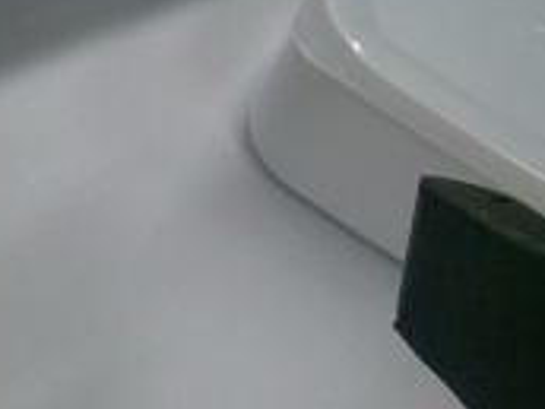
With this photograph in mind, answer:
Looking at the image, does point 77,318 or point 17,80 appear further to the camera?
point 17,80

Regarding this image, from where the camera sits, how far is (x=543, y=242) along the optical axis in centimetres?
9.2

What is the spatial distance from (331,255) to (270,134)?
4.4cm

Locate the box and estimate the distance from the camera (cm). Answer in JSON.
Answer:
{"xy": [505, 52], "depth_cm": 21.1}

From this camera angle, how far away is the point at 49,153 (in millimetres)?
204

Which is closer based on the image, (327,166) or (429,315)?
(429,315)

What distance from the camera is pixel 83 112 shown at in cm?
21.8

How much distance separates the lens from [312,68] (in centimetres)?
18.6

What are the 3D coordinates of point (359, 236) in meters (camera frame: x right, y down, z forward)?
(0.028, 0.011, 0.241)

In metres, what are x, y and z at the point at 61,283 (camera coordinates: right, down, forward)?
(-0.059, 0.022, 0.185)

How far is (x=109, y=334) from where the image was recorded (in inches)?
7.23

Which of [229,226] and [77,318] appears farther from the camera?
[229,226]

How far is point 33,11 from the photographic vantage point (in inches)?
9.06

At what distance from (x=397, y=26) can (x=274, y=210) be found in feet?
0.225

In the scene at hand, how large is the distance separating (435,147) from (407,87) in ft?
0.058

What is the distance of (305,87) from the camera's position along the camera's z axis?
0.633 feet

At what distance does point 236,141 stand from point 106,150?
4.7 centimetres

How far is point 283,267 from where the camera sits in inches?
8.71
